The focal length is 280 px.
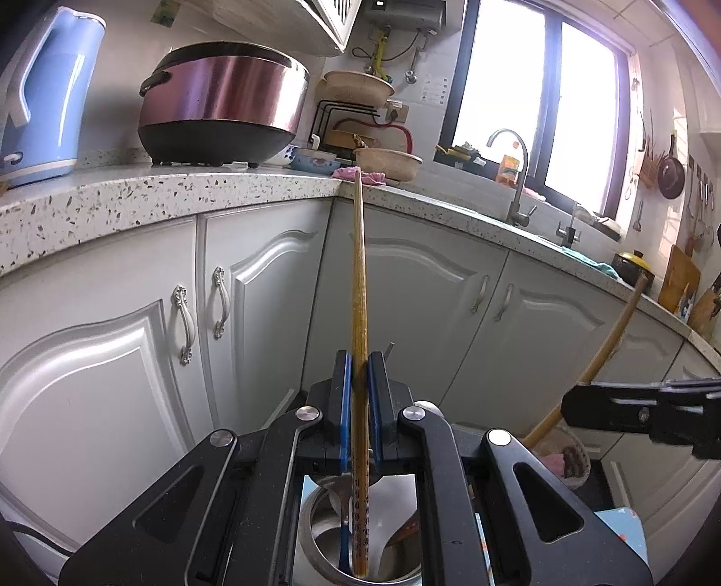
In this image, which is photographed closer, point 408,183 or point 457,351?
point 457,351

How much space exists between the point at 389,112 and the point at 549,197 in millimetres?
858

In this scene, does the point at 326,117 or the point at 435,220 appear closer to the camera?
the point at 435,220

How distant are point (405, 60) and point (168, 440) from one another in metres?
1.48

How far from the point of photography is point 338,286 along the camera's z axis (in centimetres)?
75.4

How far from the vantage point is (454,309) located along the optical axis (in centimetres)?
68.9

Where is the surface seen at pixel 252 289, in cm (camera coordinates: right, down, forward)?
(-17.2, -0.9, 43.7)

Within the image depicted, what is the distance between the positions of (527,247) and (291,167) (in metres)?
0.73

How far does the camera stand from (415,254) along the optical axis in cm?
66.6

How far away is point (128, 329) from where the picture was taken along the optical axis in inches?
8.09

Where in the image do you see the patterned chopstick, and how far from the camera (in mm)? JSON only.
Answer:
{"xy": [359, 316], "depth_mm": 135}

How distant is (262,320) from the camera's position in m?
0.51

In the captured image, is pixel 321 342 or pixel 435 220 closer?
pixel 435 220

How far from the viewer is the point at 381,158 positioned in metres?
0.83

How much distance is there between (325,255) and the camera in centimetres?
72.9

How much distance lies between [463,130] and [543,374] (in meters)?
1.10

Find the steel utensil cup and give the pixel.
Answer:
[316,537]

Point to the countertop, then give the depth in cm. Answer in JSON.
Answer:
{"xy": [180, 194], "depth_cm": 20.4}

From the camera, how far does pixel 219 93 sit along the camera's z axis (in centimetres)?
29.7

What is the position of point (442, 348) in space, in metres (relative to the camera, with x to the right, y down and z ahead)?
(0.238, 0.149, 0.737)
